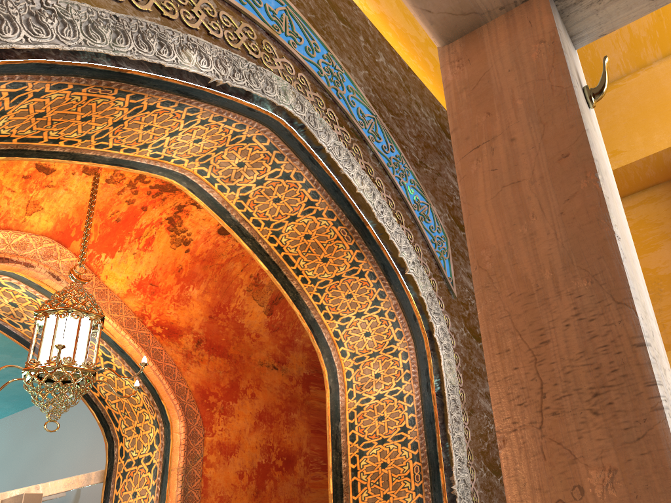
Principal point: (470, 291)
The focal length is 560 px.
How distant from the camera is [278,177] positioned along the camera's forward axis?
4.30m

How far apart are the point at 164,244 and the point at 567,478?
252 inches

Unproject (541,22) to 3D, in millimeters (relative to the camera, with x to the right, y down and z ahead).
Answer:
(130, -523, 1085)

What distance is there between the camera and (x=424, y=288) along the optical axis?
15.9 ft

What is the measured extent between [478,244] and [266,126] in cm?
346

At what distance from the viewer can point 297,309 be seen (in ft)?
16.8

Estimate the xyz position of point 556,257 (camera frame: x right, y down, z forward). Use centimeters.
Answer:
(14, -5, 91)

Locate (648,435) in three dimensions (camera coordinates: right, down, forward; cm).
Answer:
(25, 20, 76)

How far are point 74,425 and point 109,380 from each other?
2607 mm

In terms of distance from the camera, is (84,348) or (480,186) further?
(84,348)

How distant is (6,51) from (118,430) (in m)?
5.19

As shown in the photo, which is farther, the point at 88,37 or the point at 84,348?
the point at 84,348

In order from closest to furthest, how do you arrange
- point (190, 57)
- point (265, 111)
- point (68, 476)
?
point (190, 57)
point (265, 111)
point (68, 476)

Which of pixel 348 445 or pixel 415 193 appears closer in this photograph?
pixel 348 445

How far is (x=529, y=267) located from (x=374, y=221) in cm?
384

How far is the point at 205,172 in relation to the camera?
14.0 feet

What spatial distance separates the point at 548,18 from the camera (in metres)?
1.08

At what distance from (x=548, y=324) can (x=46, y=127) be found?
3.46 metres

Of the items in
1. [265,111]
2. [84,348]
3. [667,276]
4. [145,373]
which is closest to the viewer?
[265,111]

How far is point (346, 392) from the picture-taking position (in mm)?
5076

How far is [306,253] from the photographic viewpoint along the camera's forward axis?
4.78 meters

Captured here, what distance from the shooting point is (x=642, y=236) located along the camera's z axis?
283 inches

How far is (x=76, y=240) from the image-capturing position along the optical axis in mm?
5426
